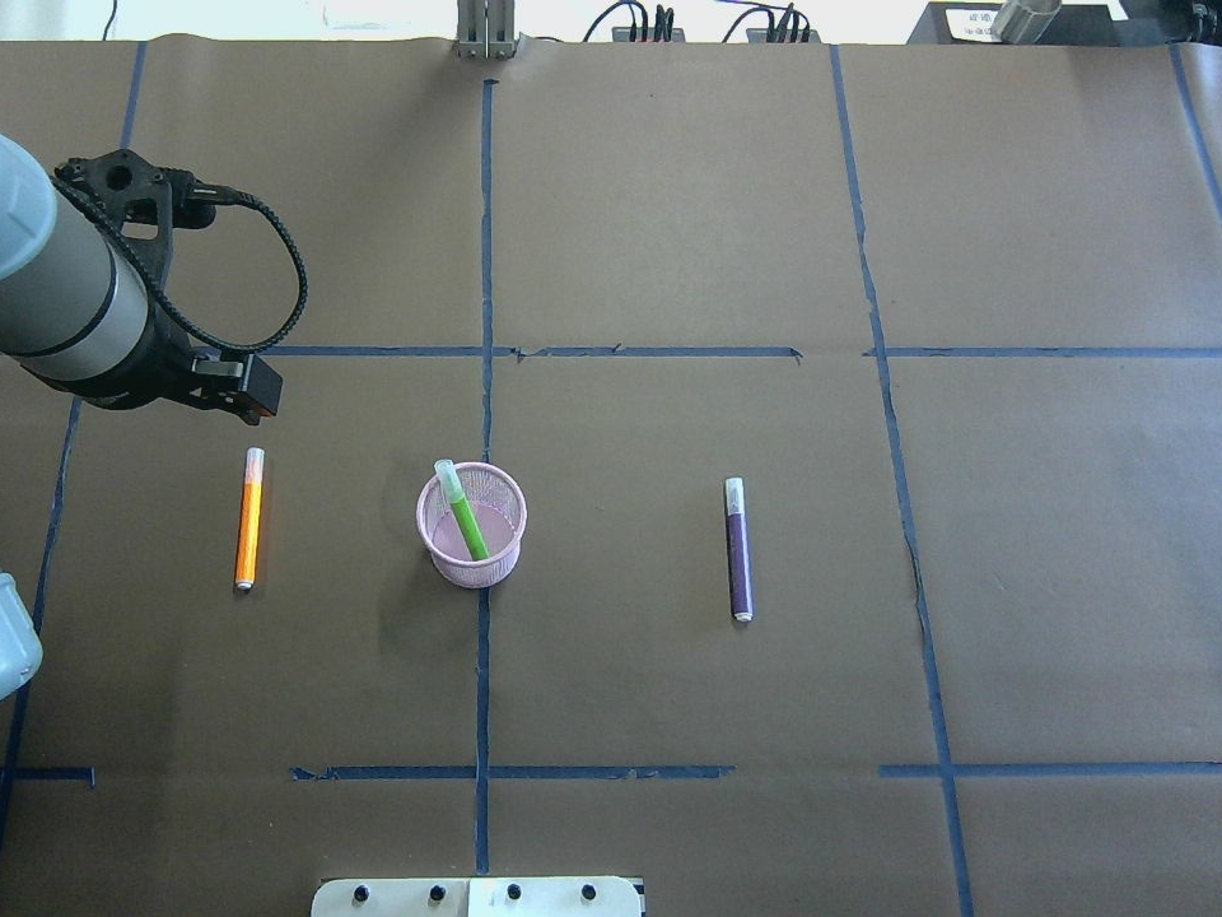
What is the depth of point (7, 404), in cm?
86.9
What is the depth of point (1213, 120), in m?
1.013
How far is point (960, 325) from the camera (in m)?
0.914
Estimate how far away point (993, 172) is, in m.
0.982
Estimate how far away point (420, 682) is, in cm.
78.4
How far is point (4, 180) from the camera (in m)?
0.340
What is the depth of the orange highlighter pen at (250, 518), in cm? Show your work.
Endpoints: (243, 589), (257, 446)
Physical size: about 13.7 cm
Apparent size = sqrt((257 - 243)^2 + (589 - 446)^2) = 144 px
Focal length: about 890 px
Depth = focal length * physical size / apparent size = 890 * 13.7 / 144 = 84.7 cm
